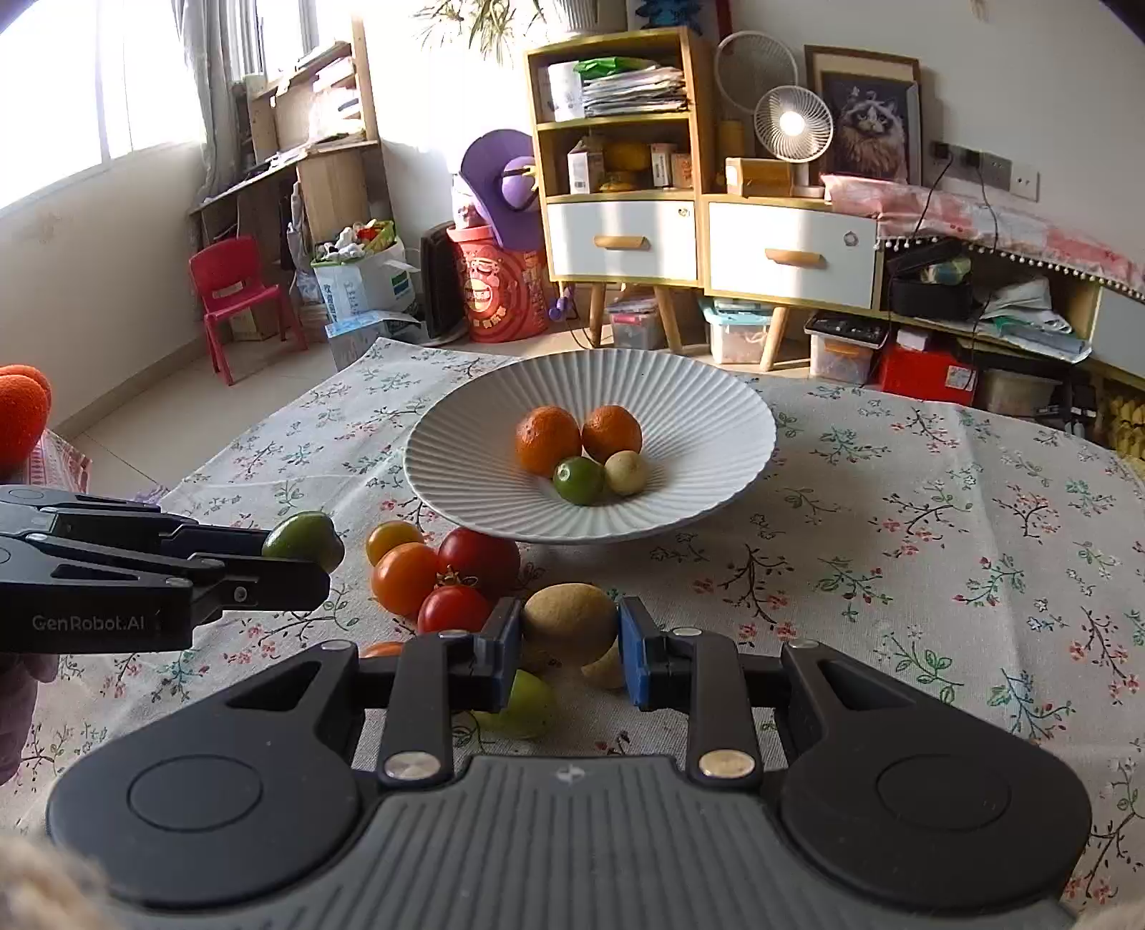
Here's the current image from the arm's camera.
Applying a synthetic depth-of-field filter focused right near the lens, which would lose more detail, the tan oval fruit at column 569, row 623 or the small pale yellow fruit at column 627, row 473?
The small pale yellow fruit.
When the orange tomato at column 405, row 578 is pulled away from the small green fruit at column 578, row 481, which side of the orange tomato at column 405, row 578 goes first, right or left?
Left.
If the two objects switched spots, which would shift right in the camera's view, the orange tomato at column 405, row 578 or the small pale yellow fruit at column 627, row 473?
The orange tomato.
